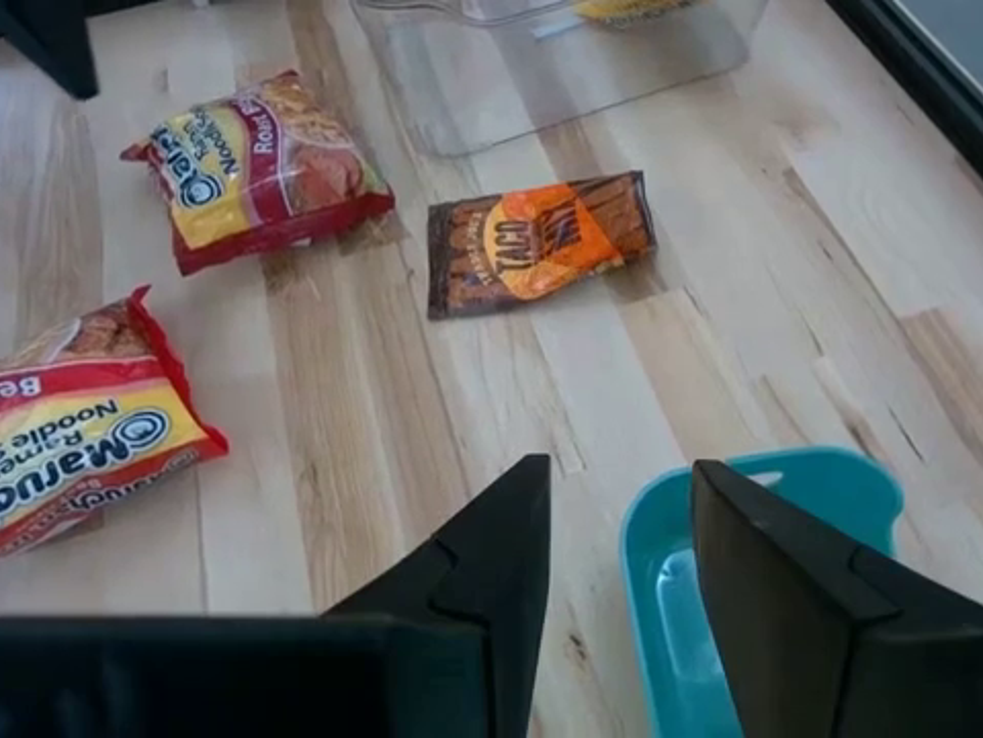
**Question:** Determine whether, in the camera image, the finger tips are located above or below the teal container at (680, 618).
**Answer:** Above.

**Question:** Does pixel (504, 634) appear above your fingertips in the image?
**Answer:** No.

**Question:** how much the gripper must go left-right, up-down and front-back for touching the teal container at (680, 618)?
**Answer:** 1.5 inches to the right, 5.3 inches down and 4.9 inches forward.

